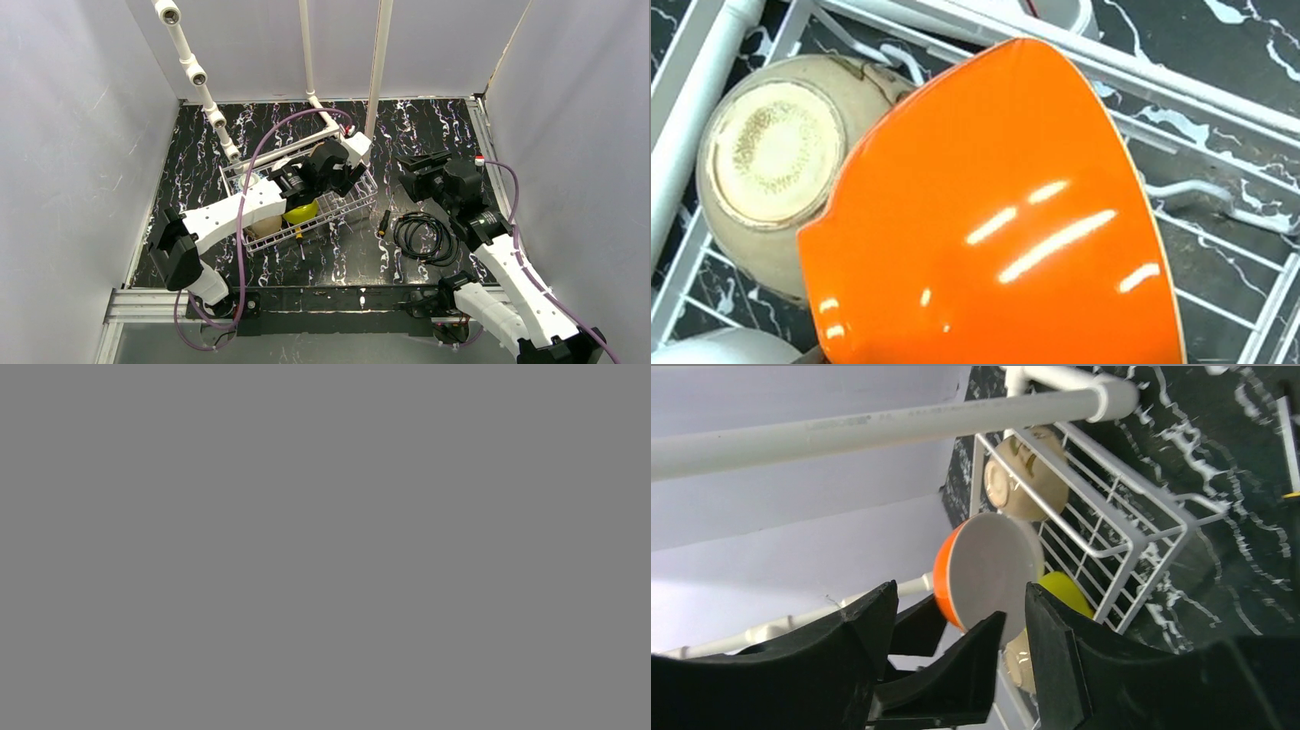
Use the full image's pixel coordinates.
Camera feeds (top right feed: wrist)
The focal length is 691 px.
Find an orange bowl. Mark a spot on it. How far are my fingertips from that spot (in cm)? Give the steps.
Where the fingertips would meet: pixel (1007, 357), depth ≈ 14.9 cm
Orange bowl: pixel (1011, 283), depth ≈ 11.0 cm
Ahead = object depth - fingertip depth = 11.0 - 14.9 = -3.9 cm
Right of the fingertips ≈ 0.1 cm
Down from the fingertips ≈ -1.6 cm
Straight-line distance = √(ahead² + right² + down²) = √((-3.9)² + 0.1² + (-1.6)²) = 4.2 cm
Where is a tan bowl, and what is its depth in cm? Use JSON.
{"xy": [780, 156], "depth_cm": 26.3}
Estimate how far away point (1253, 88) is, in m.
0.330
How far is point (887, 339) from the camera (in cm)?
11.8
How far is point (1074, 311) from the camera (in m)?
0.110
